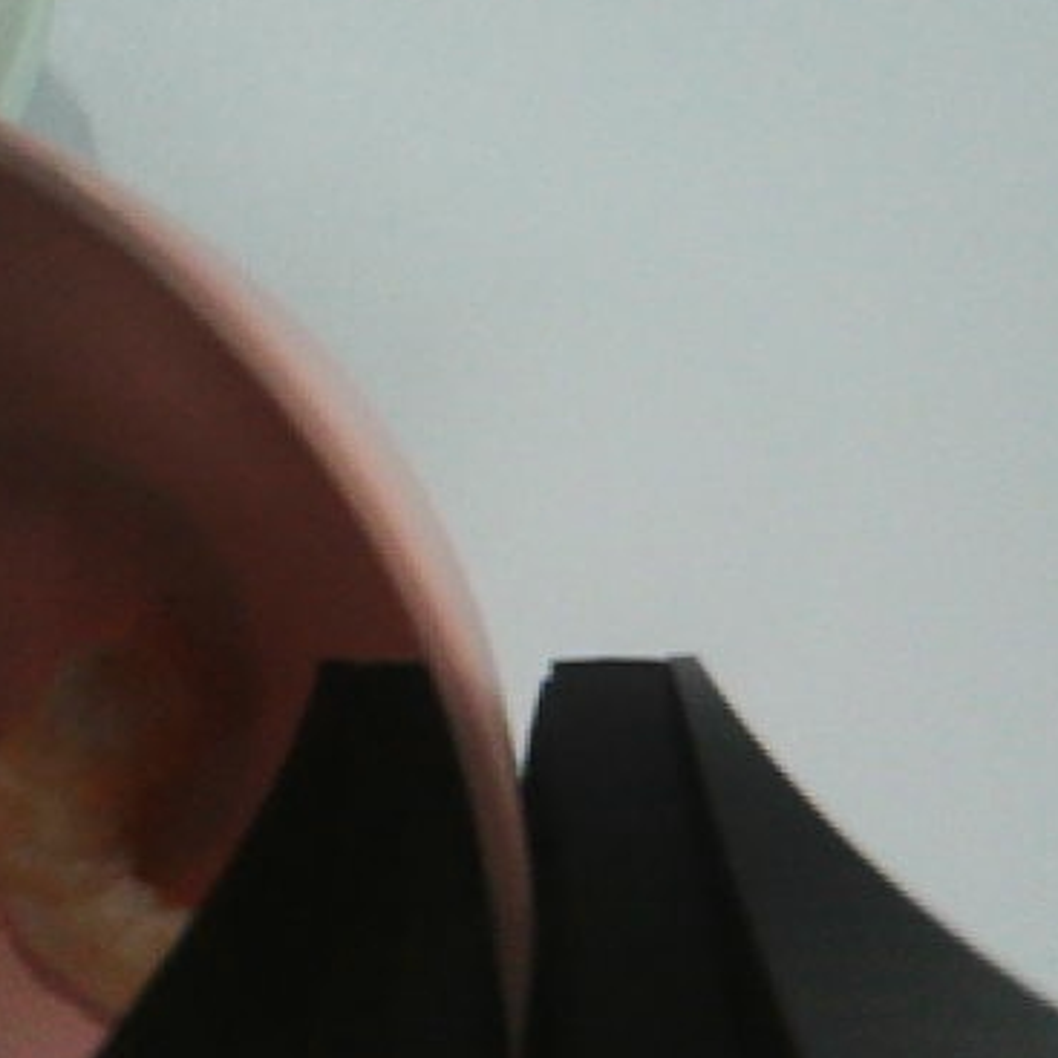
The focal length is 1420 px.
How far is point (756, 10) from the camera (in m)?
0.40
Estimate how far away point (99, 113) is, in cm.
33.8
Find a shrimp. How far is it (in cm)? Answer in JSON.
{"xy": [79, 771], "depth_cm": 15.7}
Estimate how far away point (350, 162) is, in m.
0.35
